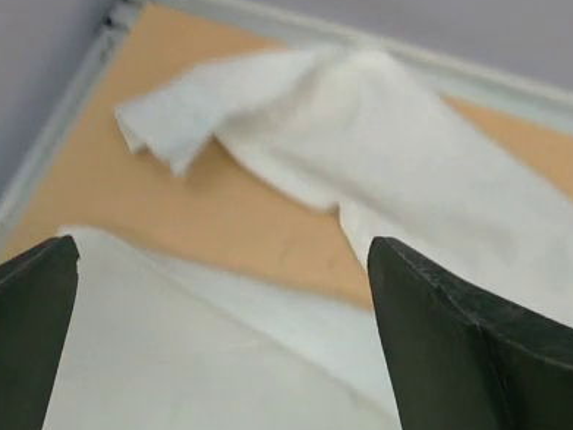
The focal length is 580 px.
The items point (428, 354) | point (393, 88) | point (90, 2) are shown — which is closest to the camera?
point (428, 354)

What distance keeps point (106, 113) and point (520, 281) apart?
33.4cm

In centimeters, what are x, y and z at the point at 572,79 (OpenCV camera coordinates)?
(20.8, -9.9, 42.7)

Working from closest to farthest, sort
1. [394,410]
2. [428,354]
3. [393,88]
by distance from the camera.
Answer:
1. [428,354]
2. [394,410]
3. [393,88]

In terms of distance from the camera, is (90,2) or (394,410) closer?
(394,410)

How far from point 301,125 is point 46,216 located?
0.693ft

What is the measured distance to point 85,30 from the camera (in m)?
0.507

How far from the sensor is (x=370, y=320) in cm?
39.3

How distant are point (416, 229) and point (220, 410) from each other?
0.181 meters

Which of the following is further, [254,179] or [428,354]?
[254,179]

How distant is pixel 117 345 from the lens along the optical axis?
40.3 centimetres

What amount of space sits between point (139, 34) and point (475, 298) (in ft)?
1.448

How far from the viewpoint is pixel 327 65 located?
0.451 meters

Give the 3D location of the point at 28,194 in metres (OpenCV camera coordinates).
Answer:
(-0.207, -0.016, 0.444)

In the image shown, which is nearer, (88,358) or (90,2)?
(88,358)

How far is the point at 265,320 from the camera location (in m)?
0.399

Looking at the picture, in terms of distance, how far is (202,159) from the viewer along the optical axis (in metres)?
0.439

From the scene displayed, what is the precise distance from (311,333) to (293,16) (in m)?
0.255

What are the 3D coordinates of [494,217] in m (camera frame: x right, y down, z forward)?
(0.142, 0.002, 0.405)

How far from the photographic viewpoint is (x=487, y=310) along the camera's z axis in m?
0.096

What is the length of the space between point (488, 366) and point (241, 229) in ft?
1.122

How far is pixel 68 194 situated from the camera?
17.34 inches

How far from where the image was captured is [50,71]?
19.72 inches
